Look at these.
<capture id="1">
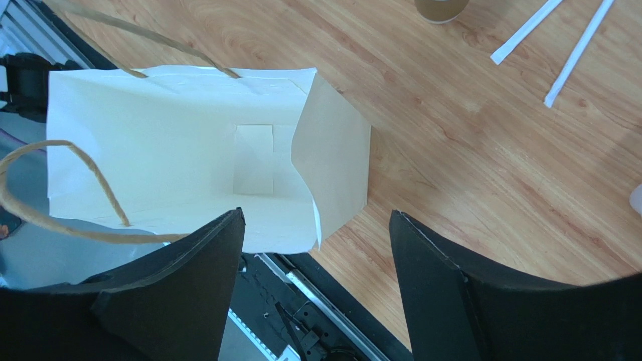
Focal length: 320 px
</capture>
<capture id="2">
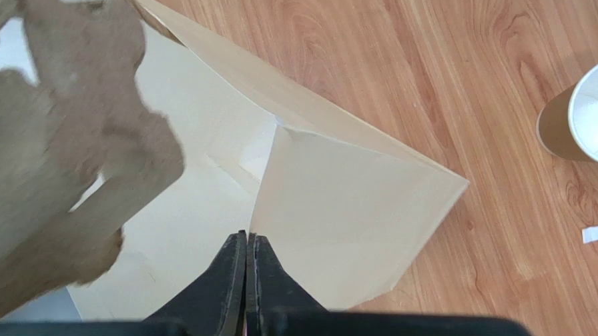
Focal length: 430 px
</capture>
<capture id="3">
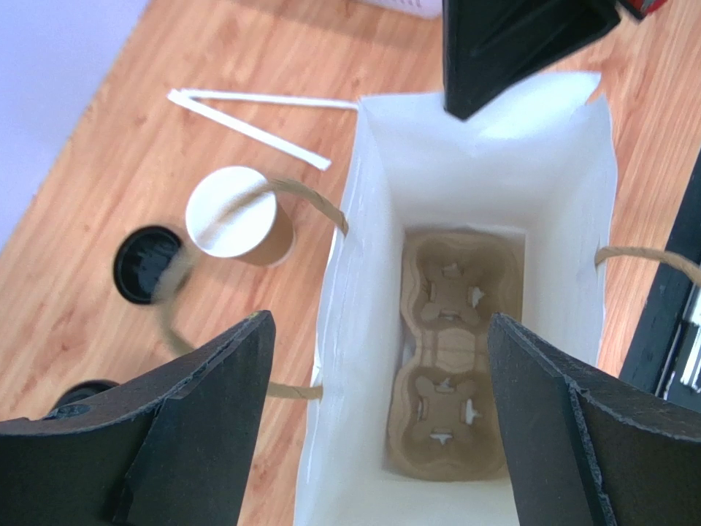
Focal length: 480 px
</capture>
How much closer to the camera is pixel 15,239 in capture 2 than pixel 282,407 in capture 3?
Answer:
39.0 cm
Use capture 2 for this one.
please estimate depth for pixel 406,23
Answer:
46.5 cm
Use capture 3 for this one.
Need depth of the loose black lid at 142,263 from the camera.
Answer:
55.8 cm
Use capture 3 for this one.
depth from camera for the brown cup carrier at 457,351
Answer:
40.2 cm
